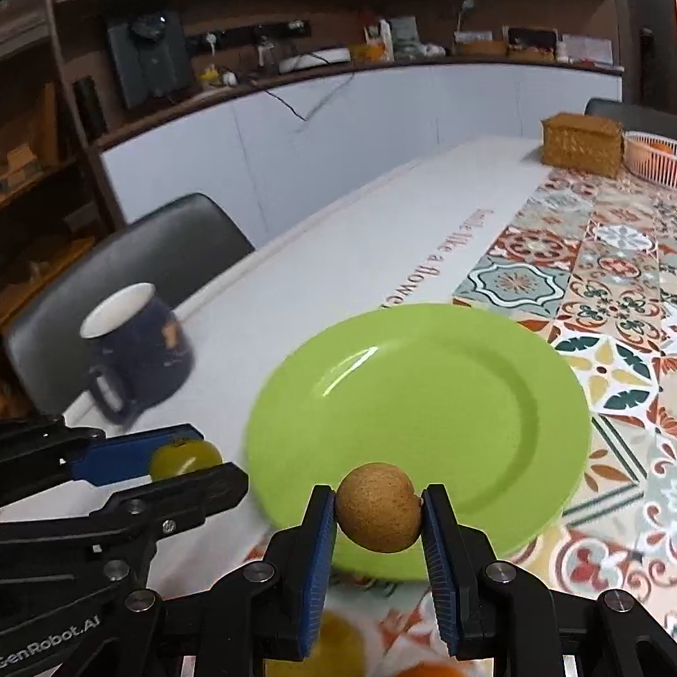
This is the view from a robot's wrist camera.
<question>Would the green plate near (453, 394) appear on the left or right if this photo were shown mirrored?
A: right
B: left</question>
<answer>B: left</answer>
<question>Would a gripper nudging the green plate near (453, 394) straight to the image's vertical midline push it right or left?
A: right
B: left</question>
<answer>B: left</answer>
